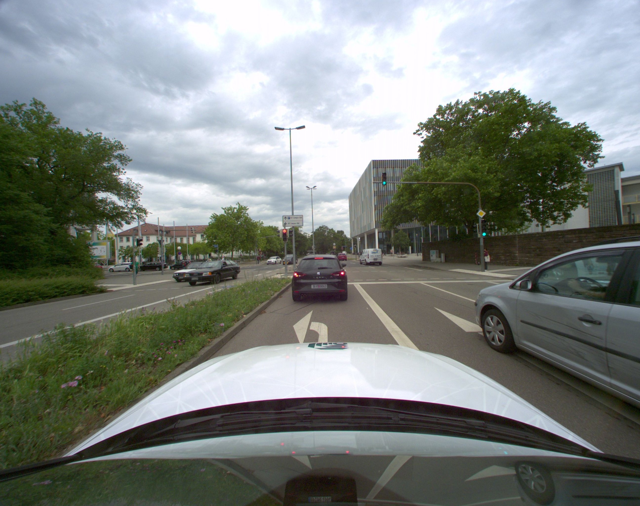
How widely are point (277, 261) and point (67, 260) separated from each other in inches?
1122

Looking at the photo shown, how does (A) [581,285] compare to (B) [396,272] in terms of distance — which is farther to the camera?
(B) [396,272]

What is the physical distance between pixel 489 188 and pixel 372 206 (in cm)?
5376

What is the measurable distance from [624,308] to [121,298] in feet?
45.7

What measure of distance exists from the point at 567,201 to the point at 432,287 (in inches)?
858

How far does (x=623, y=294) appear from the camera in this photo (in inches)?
88.4

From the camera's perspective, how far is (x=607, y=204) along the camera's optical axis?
37.2m

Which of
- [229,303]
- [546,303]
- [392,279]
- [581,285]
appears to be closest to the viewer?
[581,285]

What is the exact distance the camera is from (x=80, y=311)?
792cm

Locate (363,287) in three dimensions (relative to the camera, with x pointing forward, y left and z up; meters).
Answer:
(10.08, -1.63, -1.47)

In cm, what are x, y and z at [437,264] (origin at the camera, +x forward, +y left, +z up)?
(2342, -1110, -124)

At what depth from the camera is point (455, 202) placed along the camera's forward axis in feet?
63.8

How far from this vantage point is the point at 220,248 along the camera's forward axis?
4945cm

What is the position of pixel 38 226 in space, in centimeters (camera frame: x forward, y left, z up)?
(1681, 2005, 176)

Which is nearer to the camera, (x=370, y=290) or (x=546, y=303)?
(x=546, y=303)

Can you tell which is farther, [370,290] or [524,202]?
[524,202]

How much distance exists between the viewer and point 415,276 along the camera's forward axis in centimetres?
1381

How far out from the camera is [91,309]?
26.1ft

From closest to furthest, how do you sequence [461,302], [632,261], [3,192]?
[632,261] < [461,302] < [3,192]

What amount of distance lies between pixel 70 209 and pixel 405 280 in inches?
1329

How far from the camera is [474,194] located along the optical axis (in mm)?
17455

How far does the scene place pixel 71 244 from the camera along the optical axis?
63.3 ft

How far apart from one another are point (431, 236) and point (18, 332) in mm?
74003
